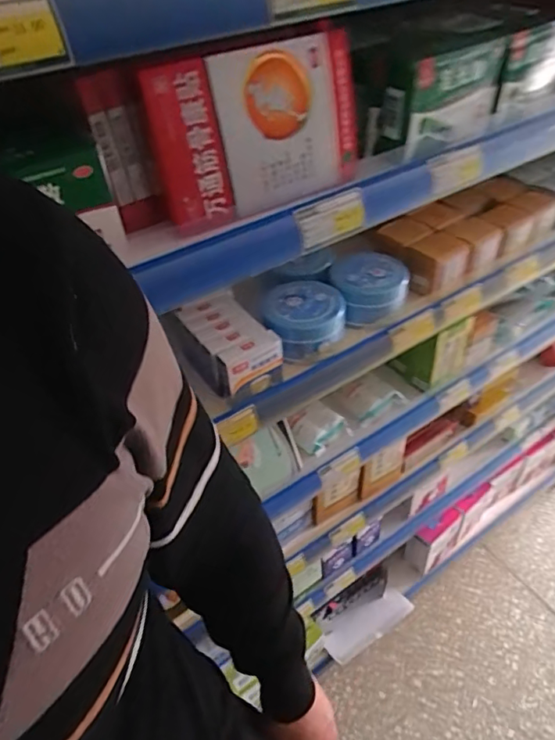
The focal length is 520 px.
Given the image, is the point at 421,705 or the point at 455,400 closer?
the point at 455,400

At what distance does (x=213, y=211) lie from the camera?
41.6 centimetres

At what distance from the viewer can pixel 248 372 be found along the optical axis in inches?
20.78

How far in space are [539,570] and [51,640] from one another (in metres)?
1.458

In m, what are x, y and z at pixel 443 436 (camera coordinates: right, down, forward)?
(0.303, 0.122, 0.949)

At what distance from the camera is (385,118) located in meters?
0.485

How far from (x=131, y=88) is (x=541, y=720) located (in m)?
1.376

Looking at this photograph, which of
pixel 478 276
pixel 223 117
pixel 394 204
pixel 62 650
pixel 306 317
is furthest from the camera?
pixel 478 276

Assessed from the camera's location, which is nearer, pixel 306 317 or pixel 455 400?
pixel 306 317

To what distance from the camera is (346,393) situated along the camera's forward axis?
81.0 cm

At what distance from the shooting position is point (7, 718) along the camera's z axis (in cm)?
16.7

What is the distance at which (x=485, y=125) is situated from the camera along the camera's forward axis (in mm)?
527

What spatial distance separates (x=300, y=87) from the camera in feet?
1.344

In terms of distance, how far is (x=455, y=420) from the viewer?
3.185 feet

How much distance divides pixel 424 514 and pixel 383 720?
1.521 ft

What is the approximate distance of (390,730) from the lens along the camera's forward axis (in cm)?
111.9

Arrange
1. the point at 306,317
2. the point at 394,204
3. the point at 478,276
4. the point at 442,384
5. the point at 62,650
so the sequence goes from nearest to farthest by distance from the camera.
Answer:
the point at 62,650 → the point at 394,204 → the point at 306,317 → the point at 478,276 → the point at 442,384

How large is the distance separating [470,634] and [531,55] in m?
1.207

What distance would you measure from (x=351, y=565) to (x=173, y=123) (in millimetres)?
890

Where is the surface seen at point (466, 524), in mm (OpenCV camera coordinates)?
(441, 361, 1217)

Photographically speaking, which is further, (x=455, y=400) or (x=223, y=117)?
(x=455, y=400)

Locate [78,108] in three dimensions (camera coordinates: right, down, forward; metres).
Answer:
(-0.135, -0.178, 0.355)

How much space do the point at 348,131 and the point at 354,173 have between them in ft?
0.114
